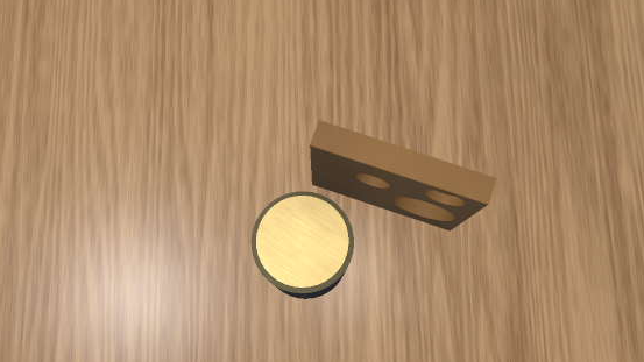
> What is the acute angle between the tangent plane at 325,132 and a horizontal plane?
0 degrees
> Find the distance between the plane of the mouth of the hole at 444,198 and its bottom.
0.007 metres
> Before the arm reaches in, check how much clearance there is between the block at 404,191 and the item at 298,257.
0.028 metres
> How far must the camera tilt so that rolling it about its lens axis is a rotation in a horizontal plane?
14 degrees
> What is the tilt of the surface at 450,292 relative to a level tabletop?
0 degrees
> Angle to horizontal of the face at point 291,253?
0 degrees
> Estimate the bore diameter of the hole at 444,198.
0.031 metres
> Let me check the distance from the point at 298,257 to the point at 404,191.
0.100 metres
